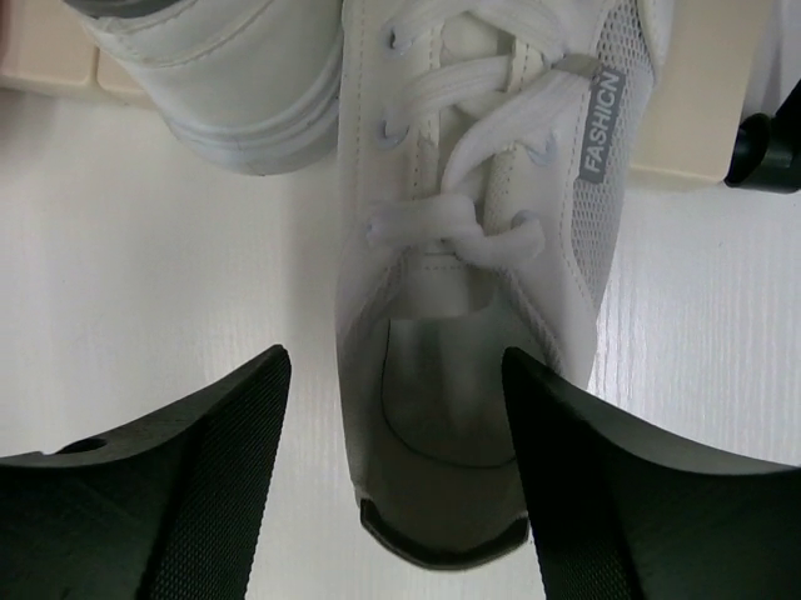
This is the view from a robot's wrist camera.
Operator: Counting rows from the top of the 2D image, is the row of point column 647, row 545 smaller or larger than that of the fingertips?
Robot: Larger.
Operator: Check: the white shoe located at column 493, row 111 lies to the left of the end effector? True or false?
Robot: False.
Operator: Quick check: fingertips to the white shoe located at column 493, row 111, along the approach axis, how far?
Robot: Approx. 0.019 m.
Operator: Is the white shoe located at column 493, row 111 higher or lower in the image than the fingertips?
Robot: Higher.
